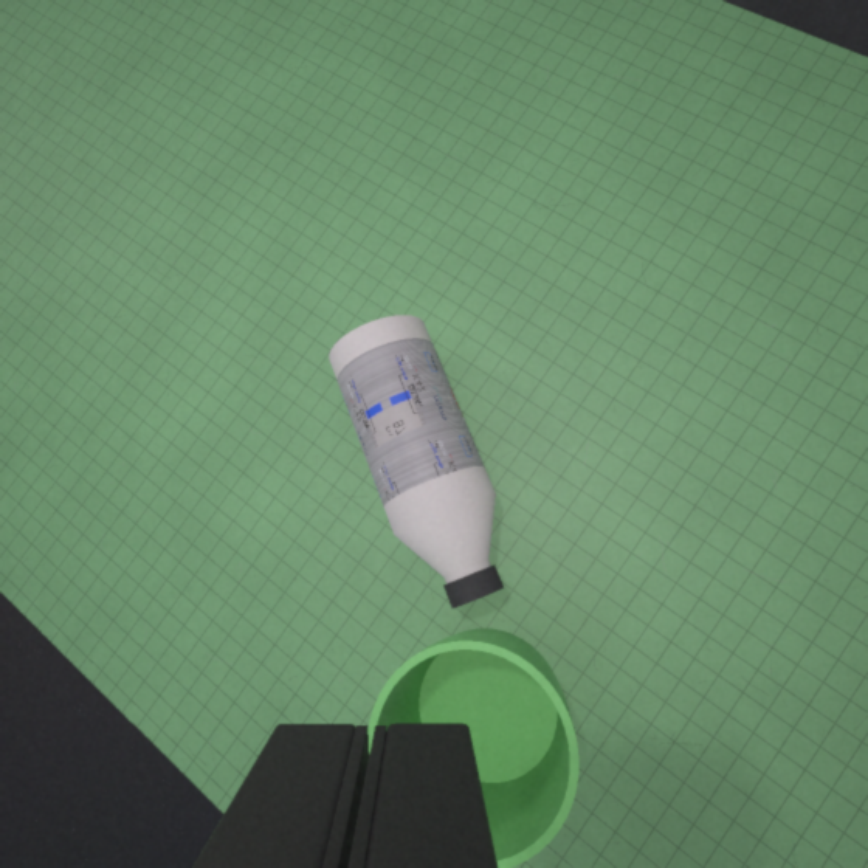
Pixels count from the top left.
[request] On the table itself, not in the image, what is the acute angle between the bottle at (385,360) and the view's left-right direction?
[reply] 68°
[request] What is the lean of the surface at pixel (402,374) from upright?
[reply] 71°
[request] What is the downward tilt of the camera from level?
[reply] 75°
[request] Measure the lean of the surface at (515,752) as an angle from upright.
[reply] 90°
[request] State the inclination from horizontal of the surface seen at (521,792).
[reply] 86°
